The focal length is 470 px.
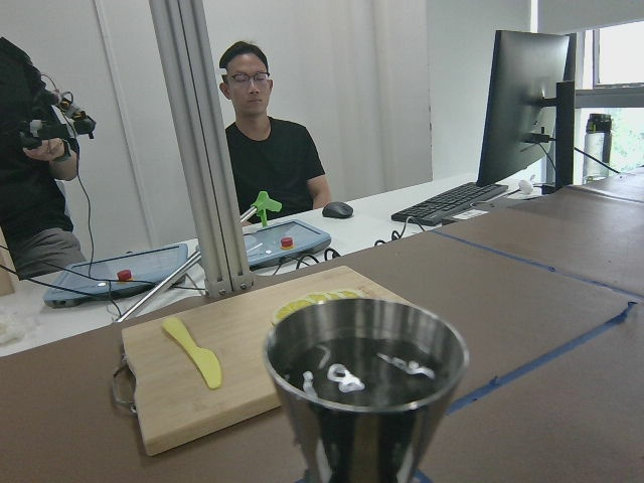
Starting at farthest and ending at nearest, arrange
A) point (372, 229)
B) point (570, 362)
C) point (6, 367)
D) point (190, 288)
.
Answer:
point (372, 229) → point (190, 288) → point (6, 367) → point (570, 362)

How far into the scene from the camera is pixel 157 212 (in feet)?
8.203

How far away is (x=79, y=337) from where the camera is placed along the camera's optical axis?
2.025 feet

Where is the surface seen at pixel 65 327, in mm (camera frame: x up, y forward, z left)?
(-160, 893, 491)

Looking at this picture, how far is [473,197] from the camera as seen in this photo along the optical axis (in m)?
1.410

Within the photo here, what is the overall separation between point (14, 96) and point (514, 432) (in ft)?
3.770

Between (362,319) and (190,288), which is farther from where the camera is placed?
(190,288)

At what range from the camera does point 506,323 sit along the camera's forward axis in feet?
1.782

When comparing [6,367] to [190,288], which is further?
[190,288]

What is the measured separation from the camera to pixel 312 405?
0.095m

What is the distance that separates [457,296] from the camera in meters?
0.620

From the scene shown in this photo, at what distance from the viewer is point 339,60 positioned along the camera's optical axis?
9.249ft

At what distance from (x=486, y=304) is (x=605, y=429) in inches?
9.11

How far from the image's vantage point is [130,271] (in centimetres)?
100.5

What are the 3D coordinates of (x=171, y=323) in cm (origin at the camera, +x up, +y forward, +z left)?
(-9.8, 57.8, 18.6)

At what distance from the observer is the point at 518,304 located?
0.582 meters

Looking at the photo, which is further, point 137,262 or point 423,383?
point 137,262

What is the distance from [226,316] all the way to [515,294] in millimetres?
374

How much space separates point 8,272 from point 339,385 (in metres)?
1.214

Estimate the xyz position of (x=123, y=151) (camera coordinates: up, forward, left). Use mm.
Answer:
(466, 2353, 1003)

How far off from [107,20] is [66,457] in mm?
2311

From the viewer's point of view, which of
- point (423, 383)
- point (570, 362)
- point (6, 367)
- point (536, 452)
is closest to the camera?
point (423, 383)

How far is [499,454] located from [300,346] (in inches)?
11.93
